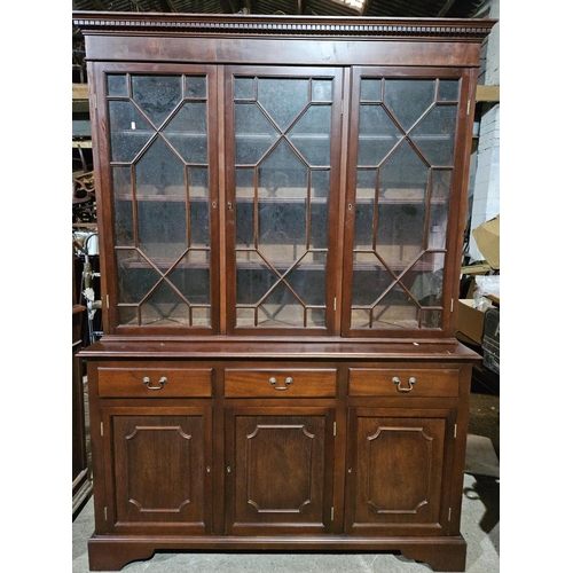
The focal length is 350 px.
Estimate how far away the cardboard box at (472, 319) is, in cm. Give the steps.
Opposite edges: (473, 299), (469, 344)
Actual size ≈ 34.5 cm
Size in the image = √((473 − 469)² + (344 − 299)²) = 45 px
Distance = focal length × actual size / size in the image = 350 × 34.5 / 45 = 268.3 cm
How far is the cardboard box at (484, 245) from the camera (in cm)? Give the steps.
Opposite edges: (497, 214), (497, 270)
Actual size ≈ 35.7 cm
Size in the image = 270 − 214 = 56 px
Distance = focal length × actual size / size in the image = 350 × 35.7 / 56 = 223.1 cm
